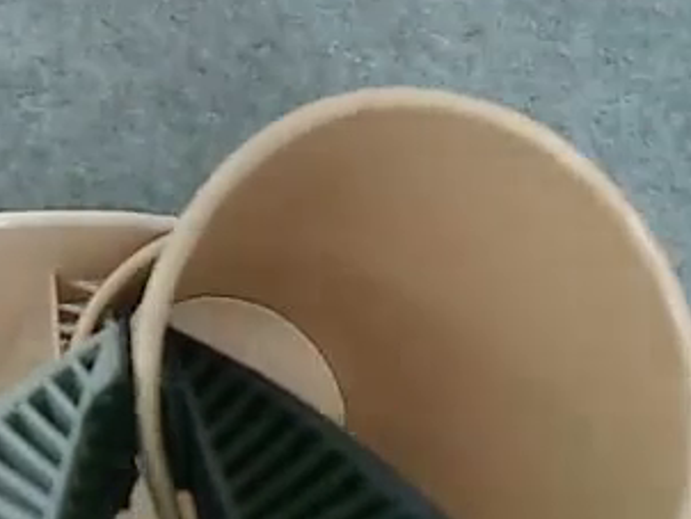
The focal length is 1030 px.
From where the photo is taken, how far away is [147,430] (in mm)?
121

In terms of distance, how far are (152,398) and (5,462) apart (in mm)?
22

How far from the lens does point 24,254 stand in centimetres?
19.2

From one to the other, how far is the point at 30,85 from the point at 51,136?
0.02 metres

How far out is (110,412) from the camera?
0.12 meters

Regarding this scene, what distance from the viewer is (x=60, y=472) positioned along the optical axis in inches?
4.06

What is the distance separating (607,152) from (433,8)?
9.2cm

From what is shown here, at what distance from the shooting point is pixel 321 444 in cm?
10.8

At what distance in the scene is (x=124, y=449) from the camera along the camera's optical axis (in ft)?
0.39

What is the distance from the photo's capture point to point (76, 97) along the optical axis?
13.71 inches

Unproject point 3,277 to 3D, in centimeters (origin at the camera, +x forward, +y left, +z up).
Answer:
(19.8, 6.7, -0.4)

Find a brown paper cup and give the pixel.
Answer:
[474, 344]

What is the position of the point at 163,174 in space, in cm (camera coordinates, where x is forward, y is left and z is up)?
(35.1, 6.3, 2.9)

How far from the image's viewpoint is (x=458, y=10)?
1.401 feet

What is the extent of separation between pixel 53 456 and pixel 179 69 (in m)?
0.28
